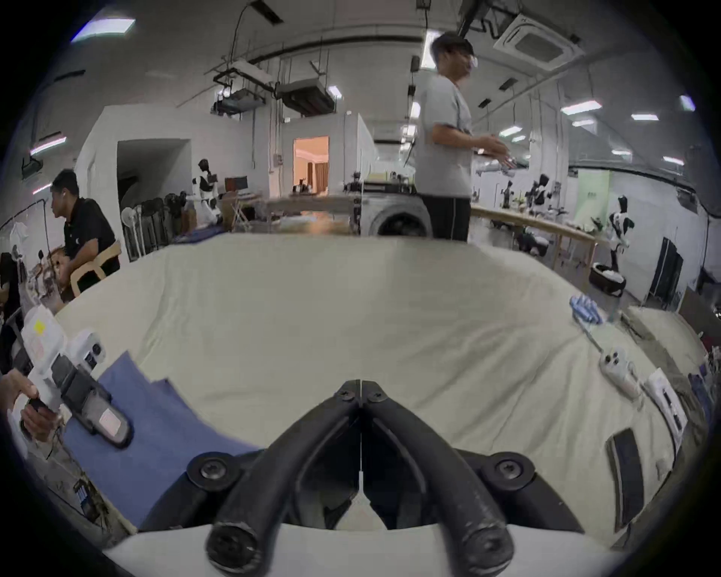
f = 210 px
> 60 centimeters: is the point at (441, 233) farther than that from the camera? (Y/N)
Y
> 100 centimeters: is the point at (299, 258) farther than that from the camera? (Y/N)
N
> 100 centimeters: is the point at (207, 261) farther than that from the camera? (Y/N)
N
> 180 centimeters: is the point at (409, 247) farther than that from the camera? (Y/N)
N
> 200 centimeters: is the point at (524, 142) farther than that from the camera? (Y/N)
Y
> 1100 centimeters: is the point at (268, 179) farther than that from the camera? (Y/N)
N
